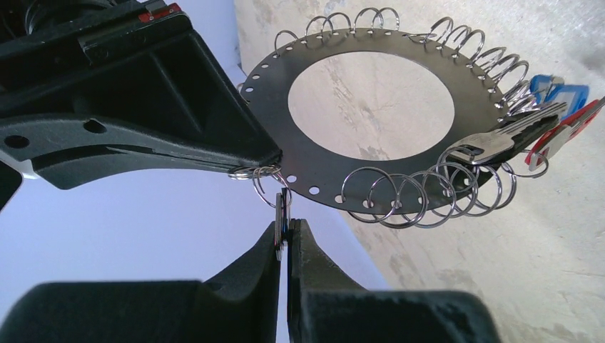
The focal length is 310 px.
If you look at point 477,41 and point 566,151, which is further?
point 477,41

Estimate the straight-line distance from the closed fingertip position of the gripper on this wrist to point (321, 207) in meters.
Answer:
0.642

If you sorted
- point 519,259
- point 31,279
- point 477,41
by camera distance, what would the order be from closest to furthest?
point 477,41 < point 519,259 < point 31,279

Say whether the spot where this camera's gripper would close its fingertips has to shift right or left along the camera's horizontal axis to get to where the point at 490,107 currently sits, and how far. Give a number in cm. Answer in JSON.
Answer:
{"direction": "right", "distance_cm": 9.9}

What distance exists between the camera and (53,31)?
13.6 cm

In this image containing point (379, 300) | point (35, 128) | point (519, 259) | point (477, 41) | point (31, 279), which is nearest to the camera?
point (379, 300)

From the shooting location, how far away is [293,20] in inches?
19.98

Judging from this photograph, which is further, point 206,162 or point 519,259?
point 519,259

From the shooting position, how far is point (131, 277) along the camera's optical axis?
0.660 m

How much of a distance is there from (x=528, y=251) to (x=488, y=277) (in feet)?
0.280

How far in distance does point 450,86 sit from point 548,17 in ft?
0.374

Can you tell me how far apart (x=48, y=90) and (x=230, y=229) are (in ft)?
2.072

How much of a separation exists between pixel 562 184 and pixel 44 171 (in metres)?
0.352

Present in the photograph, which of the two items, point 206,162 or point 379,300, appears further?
point 206,162

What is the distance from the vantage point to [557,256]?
0.282 meters

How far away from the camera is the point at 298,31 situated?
0.510m

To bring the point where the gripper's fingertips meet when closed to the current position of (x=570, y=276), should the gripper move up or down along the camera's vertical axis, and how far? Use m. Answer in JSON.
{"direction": "down", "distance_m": 0.070}

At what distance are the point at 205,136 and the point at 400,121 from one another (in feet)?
0.996

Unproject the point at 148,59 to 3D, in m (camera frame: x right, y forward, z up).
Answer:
(-0.075, 0.145, 0.054)

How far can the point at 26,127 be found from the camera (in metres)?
0.127

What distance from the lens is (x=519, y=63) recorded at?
0.224 meters

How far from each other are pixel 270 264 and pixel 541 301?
0.364m

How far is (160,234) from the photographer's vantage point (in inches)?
27.86

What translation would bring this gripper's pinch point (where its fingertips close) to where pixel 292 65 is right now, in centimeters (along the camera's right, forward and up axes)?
(0.0, 2.9, 8.7)

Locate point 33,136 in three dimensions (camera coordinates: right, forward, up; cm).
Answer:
(-11.8, 13.1, 1.6)

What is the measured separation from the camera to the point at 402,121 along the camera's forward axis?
0.387 metres

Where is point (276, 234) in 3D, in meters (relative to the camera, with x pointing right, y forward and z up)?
(-0.012, 0.120, -0.024)
